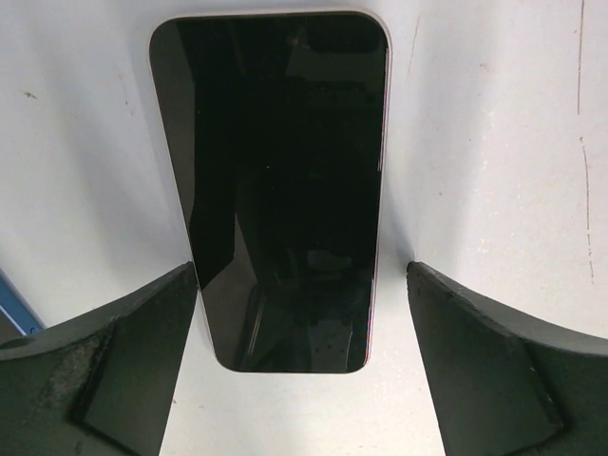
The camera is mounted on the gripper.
Question: Which is nearer to us in this shot, the point at (434, 170) or the point at (397, 395)? Return JSON.
Answer: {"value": "point at (434, 170)"}

Question: How do the point at (170, 324) and the point at (339, 394) compare, which is closer to the camera? Return JSON.
Answer: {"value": "point at (170, 324)"}

Question: How far off is the point at (339, 394) from the point at (434, 170)? Answer in cm. Return JSON.
Answer: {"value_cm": 12.2}

Question: Is the point at (435, 121) nearer the camera than the point at (360, 398) is? Return JSON.
Answer: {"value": true}

Question: Checking: how far is the point at (219, 40) from my camera right now? Answer in cm. Return JSON.
Answer: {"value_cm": 11.2}

